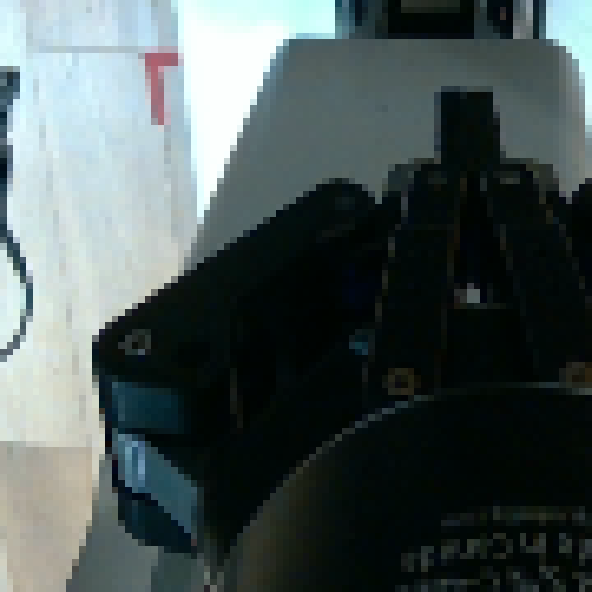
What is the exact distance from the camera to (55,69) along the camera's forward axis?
0.99 metres

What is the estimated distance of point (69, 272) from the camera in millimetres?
1096

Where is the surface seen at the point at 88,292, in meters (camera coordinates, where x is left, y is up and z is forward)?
(0.238, 0.005, 1.102)

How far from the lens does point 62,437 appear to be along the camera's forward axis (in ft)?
3.96

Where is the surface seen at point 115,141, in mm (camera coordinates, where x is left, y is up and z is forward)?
(194, 128, 1010)

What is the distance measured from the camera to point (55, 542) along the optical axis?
4.226ft

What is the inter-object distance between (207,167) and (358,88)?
1.275ft

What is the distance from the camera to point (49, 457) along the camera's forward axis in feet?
4.02

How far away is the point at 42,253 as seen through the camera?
1.09 m

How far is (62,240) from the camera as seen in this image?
42.49 inches

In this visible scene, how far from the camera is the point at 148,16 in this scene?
941 mm

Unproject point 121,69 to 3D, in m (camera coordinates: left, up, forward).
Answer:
(0.181, 0.181, 0.972)

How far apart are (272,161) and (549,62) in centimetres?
15.6

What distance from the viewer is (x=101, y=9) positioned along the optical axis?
948 millimetres
